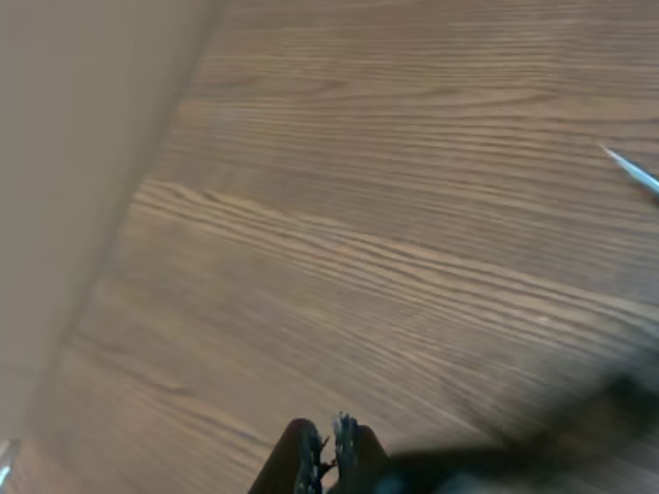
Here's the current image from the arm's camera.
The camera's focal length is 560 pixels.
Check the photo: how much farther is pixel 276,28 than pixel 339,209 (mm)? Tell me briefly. Roughly 132 millimeters farther from the camera.
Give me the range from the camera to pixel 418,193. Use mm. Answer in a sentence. The depth is 400 millimeters.
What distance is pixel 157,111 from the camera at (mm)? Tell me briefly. Roughly 618 millimeters from the viewpoint.
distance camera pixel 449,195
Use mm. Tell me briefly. Approximately 385 millimeters.
